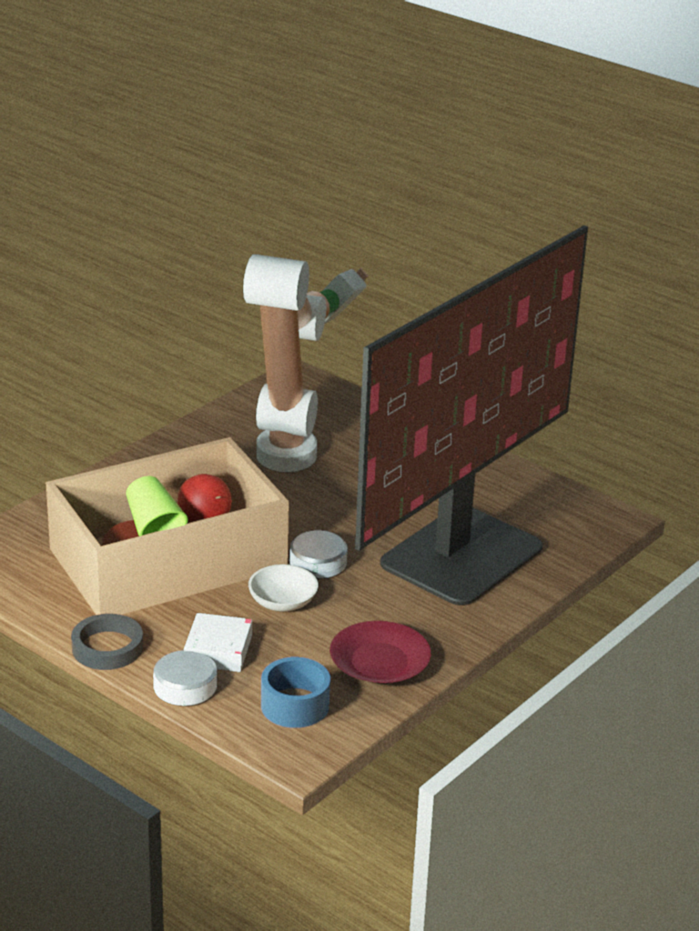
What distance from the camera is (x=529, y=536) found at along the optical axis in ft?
9.584

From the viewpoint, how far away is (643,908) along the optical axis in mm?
2957

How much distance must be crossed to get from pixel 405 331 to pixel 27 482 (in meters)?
2.341

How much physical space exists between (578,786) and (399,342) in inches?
25.50

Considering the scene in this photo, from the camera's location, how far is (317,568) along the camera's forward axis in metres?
2.811

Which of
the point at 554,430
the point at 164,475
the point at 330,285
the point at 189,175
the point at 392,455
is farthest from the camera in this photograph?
the point at 189,175

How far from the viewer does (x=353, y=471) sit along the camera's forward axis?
3083 millimetres

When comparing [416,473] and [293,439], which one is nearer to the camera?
[416,473]

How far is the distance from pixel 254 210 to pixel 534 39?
2.002 metres

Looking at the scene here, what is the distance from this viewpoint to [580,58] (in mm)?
7386

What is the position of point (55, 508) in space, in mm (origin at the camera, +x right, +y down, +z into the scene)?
(-431, 64, 2791)

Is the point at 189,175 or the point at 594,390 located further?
the point at 189,175

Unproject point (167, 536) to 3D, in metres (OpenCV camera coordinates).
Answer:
(-0.259, 0.102, 2.706)

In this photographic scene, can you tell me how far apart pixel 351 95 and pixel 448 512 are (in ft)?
14.376

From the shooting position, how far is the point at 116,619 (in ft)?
8.814

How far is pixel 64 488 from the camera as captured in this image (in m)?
2.815

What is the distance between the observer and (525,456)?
15.961ft
